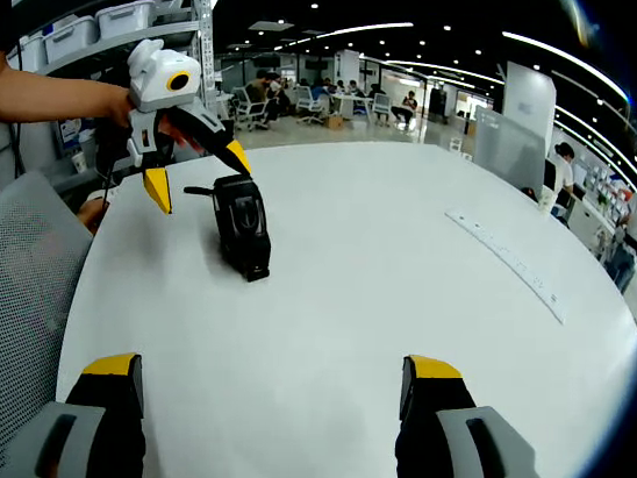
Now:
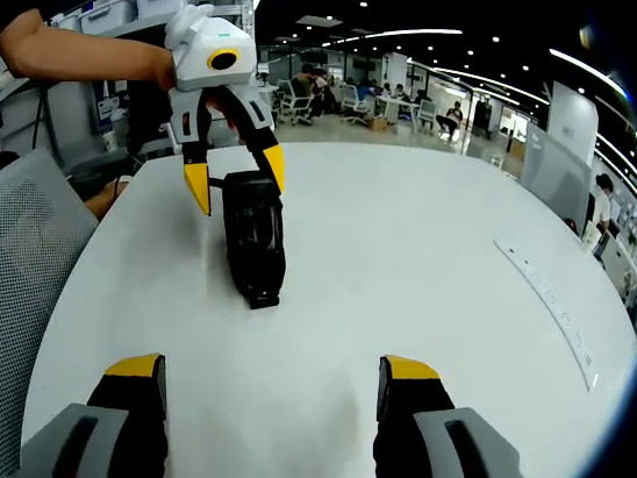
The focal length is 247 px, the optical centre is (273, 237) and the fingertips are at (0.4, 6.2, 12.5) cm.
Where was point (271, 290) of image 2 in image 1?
[262, 264]
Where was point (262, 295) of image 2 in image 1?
[256, 269]
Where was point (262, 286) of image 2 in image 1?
[254, 262]
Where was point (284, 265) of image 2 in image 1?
[269, 246]
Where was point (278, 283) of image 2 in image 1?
[267, 259]
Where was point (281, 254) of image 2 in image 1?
[266, 236]
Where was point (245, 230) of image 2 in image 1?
[239, 218]
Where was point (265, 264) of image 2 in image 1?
[256, 245]
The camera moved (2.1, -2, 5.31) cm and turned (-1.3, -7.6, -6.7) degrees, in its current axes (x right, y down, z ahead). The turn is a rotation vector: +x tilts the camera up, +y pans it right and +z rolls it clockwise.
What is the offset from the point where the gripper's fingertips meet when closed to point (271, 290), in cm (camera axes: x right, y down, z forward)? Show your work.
Match in image 1: (262, 264)
Lens distortion: small
Corrected for the turn = (262, 264) rotated by (1.3, 7.6, 6.7) degrees = (292, 259)
Parallax in y = 259 - 290 = -31 px
Pixels from centre = 259 - 237 = 22 px
Depth = (focal length * move down - pixels from centre * move ahead) / parallax = (247 * (-2) - 22 * 5.31) / (-31) = (-494 - 116.82) / (-31) = -610.82 / (-31) = 19.7 cm
Right of the camera = (x - centre x) * depth / focal length = (271 - 273) * 19.7 / 247 = -0.2 cm
Down from the camera = (y - centre y) * depth / focal length = (290 - 237) * 19.7 / 247 = 4.2 cm
From the fingertips = (right, down, depth) - fingertips = (-0.2, 4.2, 19.7) - (0.4, 6.2, 12.5) = (-0.6, -2.0, 7.2) cm
Is that point where the fingertips would close? no
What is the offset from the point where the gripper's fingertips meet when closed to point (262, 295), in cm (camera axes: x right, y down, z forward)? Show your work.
Match in image 1: (256, 269)
Lens distortion: small
Corrected for the turn = (256, 269) rotated by (1.3, 7.6, 6.7) degrees = (285, 263)
Parallax in y = 263 - 295 = -32 px
Pixels from centre = 263 - 237 = 26 px
Depth = (focal length * move down - pixels from centre * move ahead) / parallax = (247 * (-2) - 26 * 5.31) / (-32) = (-494 - 138.06) / (-32) = -632.06 / (-32) = 19.8 cm
Right of the camera ≈ -0.9 cm
Down from the camera ≈ 4.8 cm
From the fingertips = (right, down, depth) - fingertips = (-0.9, 4.8, 19.8) - (0.4, 6.2, 12.5) = (-1.3, -1.4, 7.3) cm
Is that point where the fingertips would close? no
